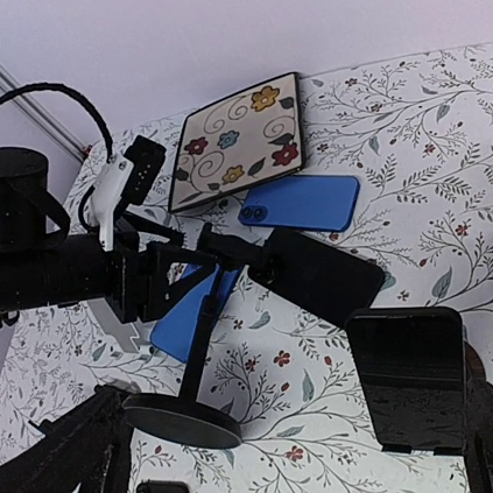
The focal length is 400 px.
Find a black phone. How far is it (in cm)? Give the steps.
Location: (329, 282)
Opposite edges: (300, 306), (331, 247)
Span in pixels = sqrt((331 - 300)^2 + (306 - 247)^2) = 67 px
Real span ≈ 6.9 cm
Distance = focal length * real span / span in pixels = 400 * 6.9 / 67 = 41.2 cm
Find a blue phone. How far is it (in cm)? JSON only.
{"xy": [308, 202], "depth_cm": 45.9}
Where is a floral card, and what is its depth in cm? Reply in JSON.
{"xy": [240, 142], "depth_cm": 57.1}
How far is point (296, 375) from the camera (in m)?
0.358
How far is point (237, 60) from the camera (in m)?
0.600
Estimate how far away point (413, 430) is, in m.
0.254
